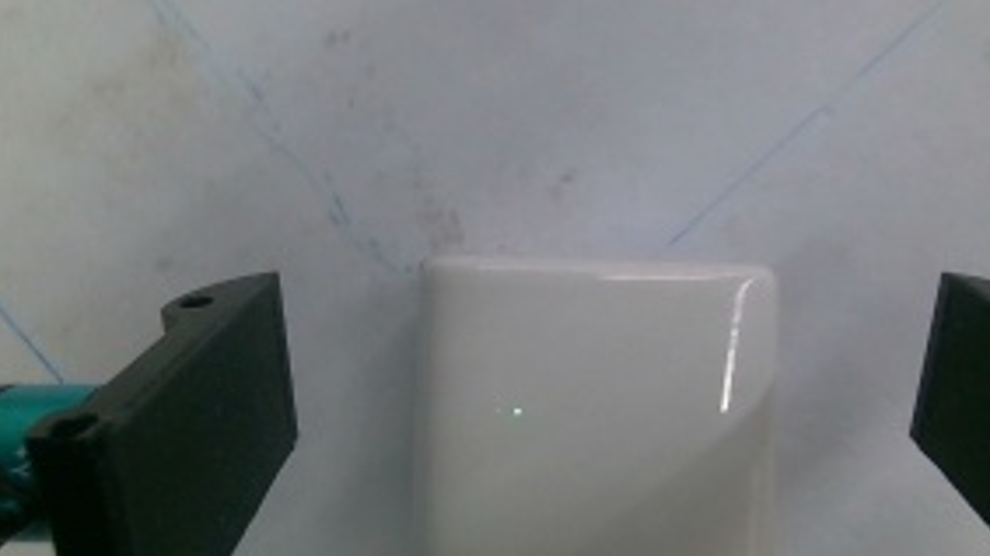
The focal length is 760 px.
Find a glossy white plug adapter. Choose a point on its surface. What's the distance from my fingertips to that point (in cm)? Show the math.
Where the fingertips would meet: pixel (604, 347), depth ≈ 11.2 cm
Glossy white plug adapter: pixel (592, 400), depth ≈ 10.1 cm
Forward = object depth - fingertip depth = 10.1 - 11.2 = -1.1 cm
Right of the fingertips ≈ -0.3 cm
Down from the fingertips ≈ 0.6 cm
Straight-line distance = √(forward² + right² + down²) = √((-1.1)² + (-0.3)² + 0.6²) = 1.3 cm
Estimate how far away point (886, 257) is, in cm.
12.0
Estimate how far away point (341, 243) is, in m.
0.12
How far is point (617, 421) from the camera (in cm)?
10.1
